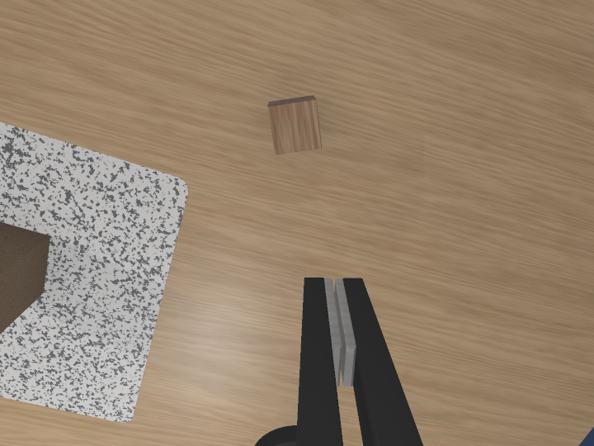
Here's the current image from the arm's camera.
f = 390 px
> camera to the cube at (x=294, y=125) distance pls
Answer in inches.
9.4
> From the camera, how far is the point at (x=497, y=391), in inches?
14.4
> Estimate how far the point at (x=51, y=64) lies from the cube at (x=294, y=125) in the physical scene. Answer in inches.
6.3
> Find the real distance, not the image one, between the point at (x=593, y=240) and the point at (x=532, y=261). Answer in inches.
1.9
